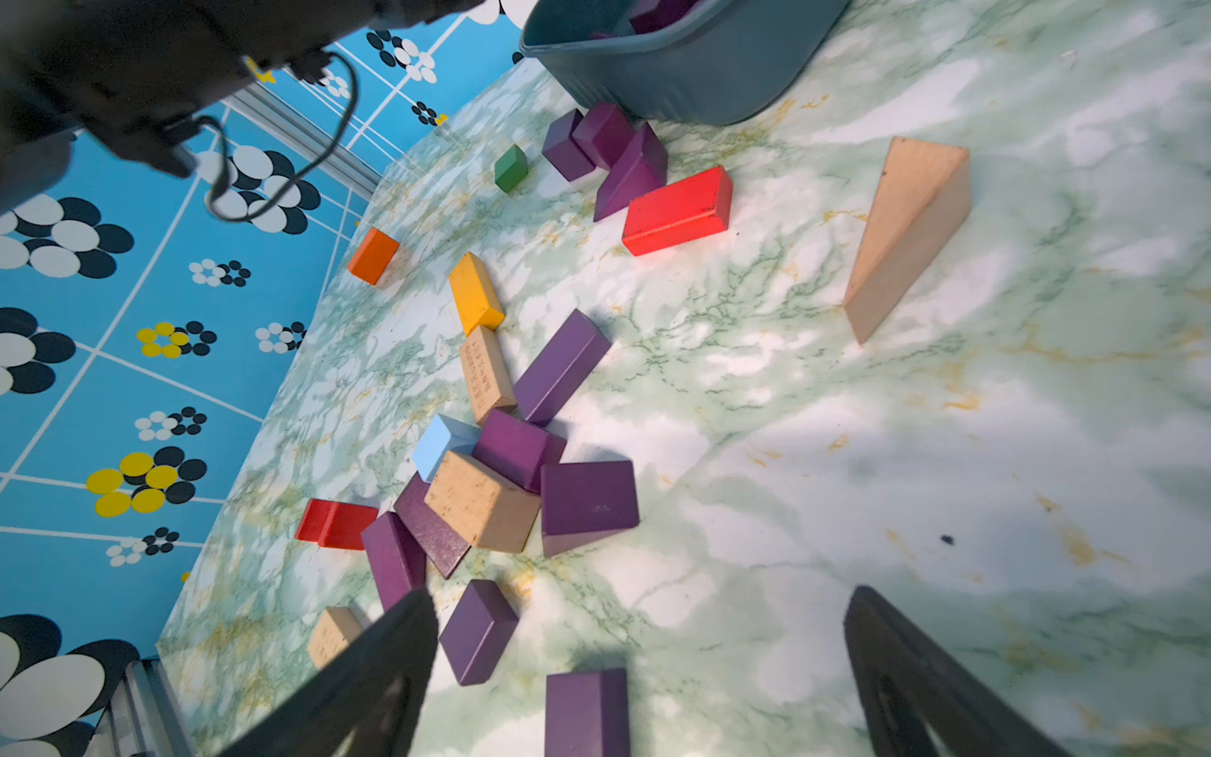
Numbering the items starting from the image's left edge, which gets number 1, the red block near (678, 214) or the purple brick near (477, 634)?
The purple brick.
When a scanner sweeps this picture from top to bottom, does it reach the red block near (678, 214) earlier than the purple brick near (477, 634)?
Yes.
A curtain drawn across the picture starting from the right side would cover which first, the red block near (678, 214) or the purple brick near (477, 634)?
The red block.
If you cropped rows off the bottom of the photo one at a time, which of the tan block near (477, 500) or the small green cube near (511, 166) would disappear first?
The tan block.
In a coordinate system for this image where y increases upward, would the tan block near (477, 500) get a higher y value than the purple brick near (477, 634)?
Yes.
